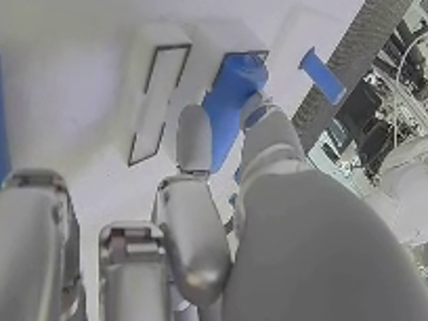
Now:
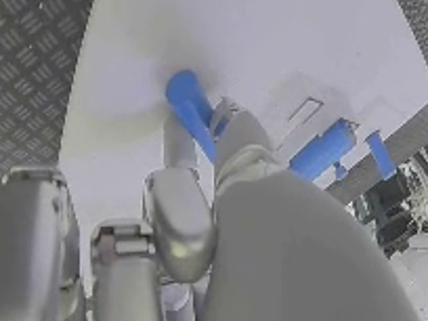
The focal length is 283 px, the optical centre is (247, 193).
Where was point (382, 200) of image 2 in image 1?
[355, 118]
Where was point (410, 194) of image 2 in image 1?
[381, 101]
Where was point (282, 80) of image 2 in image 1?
[113, 49]
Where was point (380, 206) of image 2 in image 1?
[355, 125]
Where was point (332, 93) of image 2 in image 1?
[214, 29]
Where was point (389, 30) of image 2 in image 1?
out of view
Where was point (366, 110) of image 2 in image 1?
[283, 32]
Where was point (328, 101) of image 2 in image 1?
[213, 43]
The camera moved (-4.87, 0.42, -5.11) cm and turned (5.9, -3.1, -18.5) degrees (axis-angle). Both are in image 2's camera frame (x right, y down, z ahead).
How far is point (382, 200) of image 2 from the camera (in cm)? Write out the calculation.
Match in image 1: (355, 118)
Lens distortion: too large to triangulate
Estimated depth ≈ 170.1 cm
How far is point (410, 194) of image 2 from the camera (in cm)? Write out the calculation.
Match in image 1: (381, 101)
Lens distortion: too large to triangulate
Estimated depth ≈ 160.9 cm
